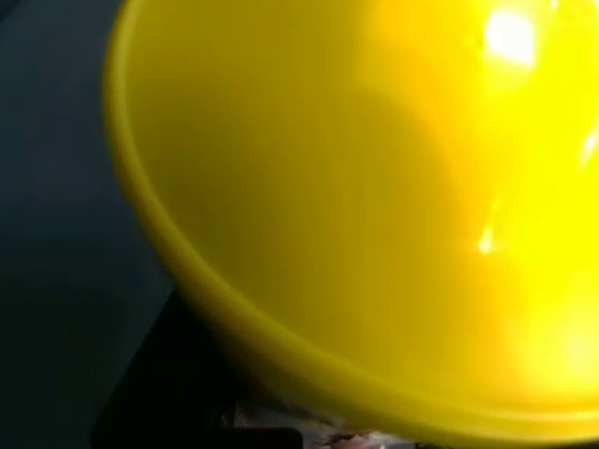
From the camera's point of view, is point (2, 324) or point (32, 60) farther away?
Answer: Point (32, 60).
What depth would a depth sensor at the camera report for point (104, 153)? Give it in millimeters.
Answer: 278 mm.
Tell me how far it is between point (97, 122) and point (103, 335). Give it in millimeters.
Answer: 136 mm.
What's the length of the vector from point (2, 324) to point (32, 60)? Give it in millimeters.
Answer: 178 mm.
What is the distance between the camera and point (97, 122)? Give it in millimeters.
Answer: 287 mm.
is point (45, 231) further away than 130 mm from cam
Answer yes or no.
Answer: Yes.
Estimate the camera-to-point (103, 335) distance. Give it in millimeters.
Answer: 233 mm.
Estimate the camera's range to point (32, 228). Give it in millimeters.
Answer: 250 mm.
